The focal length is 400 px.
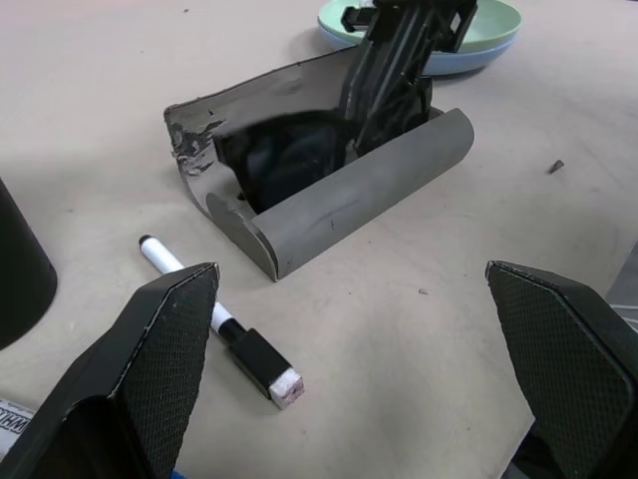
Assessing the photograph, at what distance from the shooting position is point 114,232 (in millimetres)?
211

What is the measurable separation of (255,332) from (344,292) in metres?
0.048

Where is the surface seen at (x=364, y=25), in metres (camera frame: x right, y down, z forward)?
(0.026, -0.127, 0.226)

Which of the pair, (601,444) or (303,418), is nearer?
(601,444)

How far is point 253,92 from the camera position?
0.223 metres

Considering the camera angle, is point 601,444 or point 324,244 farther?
point 324,244

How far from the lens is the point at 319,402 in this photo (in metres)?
0.149

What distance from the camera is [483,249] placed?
204 millimetres

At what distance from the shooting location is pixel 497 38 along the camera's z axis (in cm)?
32.6

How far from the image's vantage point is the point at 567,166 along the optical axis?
0.849 feet

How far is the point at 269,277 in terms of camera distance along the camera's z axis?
0.190m

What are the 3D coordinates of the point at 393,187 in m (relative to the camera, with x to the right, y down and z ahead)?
(0.040, -0.031, 0.218)

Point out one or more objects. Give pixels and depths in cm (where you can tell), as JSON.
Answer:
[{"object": "glasses", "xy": [290, 165]}, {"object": "light blue plate", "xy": [469, 61], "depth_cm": 33.4}]

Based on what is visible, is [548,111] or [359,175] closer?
[359,175]

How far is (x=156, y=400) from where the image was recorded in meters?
0.067

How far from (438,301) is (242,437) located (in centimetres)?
10.1

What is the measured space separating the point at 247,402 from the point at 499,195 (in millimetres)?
185
